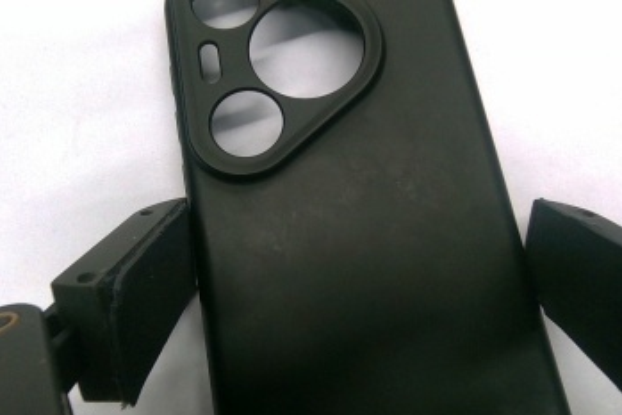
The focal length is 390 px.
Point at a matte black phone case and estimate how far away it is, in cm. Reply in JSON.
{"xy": [373, 325], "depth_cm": 8.0}
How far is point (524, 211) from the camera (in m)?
0.10
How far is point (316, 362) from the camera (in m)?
0.08
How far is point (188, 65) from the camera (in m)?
0.10
